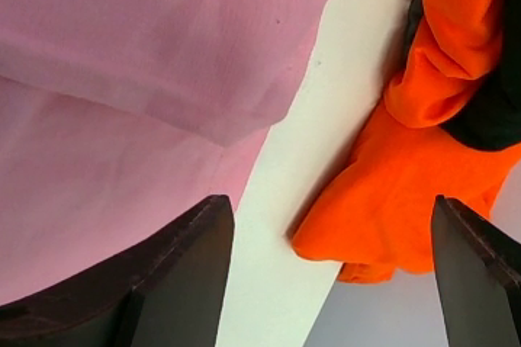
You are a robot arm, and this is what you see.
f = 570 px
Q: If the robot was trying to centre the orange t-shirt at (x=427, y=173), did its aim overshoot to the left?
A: Yes.
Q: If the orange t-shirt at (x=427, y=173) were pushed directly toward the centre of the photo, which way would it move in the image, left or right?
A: Left.
